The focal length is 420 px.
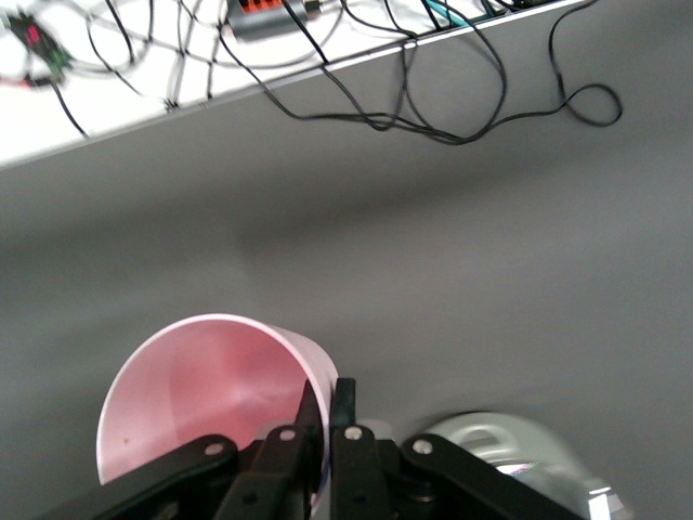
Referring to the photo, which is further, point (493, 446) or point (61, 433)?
point (61, 433)

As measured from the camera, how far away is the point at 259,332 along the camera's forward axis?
22.1 cm

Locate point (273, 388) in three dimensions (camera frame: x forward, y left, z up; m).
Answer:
(0.226, 0.041, -0.069)

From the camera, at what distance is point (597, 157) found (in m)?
0.53

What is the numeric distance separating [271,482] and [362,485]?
2.0cm

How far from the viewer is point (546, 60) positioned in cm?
52.2

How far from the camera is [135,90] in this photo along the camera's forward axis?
53.8 centimetres

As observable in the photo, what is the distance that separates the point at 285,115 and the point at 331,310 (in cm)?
25.7

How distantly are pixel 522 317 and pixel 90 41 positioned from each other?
26.05 inches

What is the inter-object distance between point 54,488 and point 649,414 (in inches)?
31.61

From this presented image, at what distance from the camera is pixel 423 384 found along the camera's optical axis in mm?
547

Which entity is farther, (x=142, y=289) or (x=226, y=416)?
(x=142, y=289)

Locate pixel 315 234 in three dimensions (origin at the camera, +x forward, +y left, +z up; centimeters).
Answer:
(54.1, 4.4, 3.5)

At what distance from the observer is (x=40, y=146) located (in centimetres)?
54.5

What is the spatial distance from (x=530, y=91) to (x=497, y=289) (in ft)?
0.83

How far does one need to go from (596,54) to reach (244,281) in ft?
1.74

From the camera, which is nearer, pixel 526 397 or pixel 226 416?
pixel 226 416

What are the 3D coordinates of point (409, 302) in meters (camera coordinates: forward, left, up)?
(0.542, -0.078, -0.053)

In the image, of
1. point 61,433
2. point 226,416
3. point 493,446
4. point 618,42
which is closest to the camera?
point 226,416

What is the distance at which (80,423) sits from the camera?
0.56 m

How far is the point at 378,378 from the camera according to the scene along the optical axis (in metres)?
0.55

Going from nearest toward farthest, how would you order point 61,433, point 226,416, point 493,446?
point 226,416 → point 493,446 → point 61,433

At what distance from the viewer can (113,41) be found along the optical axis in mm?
534
